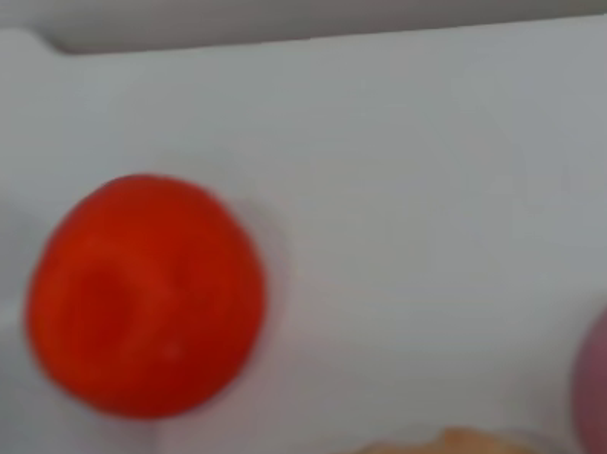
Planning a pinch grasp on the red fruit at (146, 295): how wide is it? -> 8.0 cm
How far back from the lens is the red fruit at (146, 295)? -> 30.4 cm
